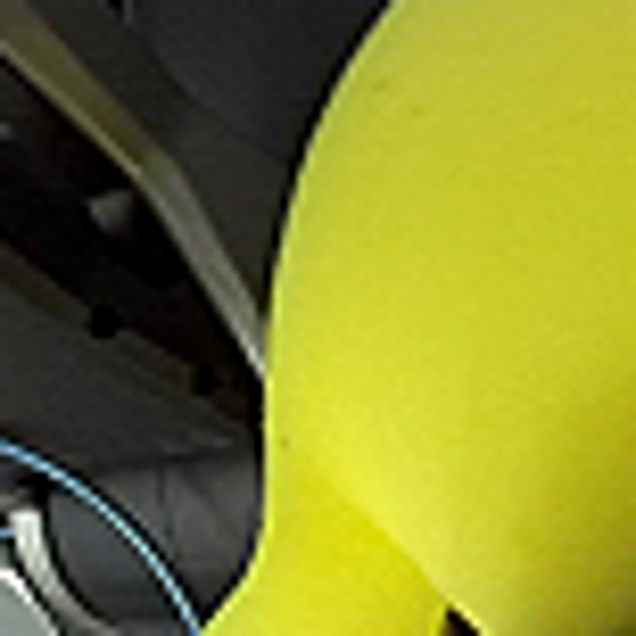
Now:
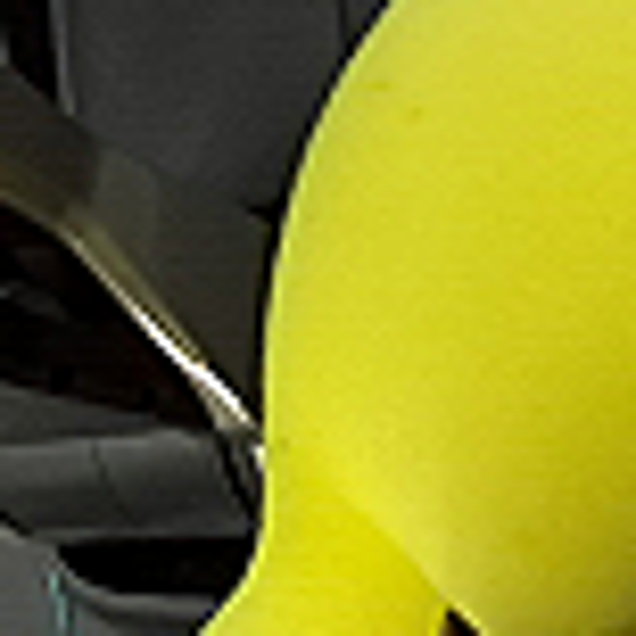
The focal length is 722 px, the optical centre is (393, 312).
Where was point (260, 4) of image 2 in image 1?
[335, 13]
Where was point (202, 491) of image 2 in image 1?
hidden
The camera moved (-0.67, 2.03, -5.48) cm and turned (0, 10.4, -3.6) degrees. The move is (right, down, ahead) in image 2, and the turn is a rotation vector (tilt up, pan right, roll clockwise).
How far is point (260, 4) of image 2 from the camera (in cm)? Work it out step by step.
Match in image 1: (335, 13)
Lens distortion: small
Without the rotation = (335, 13) rotated by (0, -10.4, 3.6) degrees = (220, -3)
Parallax in x = 220 − 260 = -40 px
Pixels from centre = 220 − 393 = -173 px
Depth = (focal length × move right − pixels from centre × move ahead) ÷ parallax = (722 × (-0.67) − (-173) × (-5.48)) ÷ (-40) = (-483.74 − 948.04) ÷ (-40) = -1431.78 ÷ (-40) = 35.8 cm
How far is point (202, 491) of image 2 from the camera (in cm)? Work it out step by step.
Match in image 1: hidden, so can't triangulate
Depth by eye ≈ 27.0 cm
